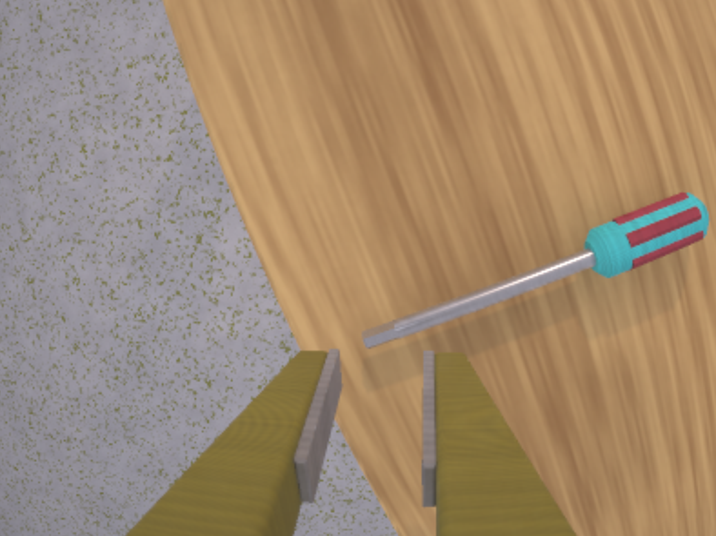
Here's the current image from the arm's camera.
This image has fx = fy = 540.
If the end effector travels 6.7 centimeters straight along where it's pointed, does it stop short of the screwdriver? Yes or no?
No
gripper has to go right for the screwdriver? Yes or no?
Yes
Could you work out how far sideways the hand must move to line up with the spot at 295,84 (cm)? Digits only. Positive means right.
-2.8
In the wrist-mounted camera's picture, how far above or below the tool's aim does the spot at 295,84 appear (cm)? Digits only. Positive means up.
6.2
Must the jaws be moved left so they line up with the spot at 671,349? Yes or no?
No
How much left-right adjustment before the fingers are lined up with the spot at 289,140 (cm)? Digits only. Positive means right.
-3.0
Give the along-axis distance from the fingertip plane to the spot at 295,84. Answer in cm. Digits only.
5.0
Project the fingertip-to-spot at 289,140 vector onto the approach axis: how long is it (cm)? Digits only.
4.8
